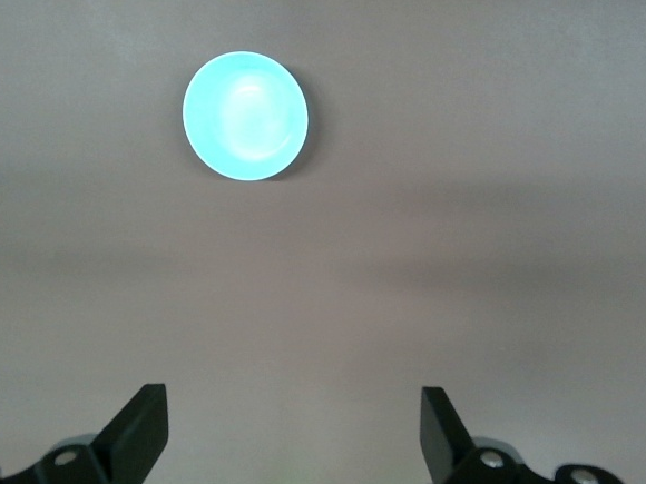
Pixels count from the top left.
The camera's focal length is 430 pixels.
1. Compute the depth of the spot at pixel (137, 415) in camera coordinates. Tell me briefly.
Roughly 127 millimetres from the viewpoint.
2. How far off is the spot at pixel (380, 20) from whoever took this picture? Tell me briefly.
About 424 millimetres from the camera.
3. I'm trying to tell which is farther from the camera, the spot at pixel (145, 52) or the spot at pixel (599, 418). Answer in a sentence.
It's the spot at pixel (599, 418).
4. What is the direct line distance between the spot at pixel (640, 366) and the spot at pixel (599, 418)? Tell me briefly.
About 89 millimetres.
5. Next, the distance between the spot at pixel (99, 131) and the spot at pixel (145, 52). Tell me briefly.
Roughly 98 millimetres.
6. How much distance separates the camera from the spot at pixel (99, 131)? Tell me briefly.
Around 460 millimetres.
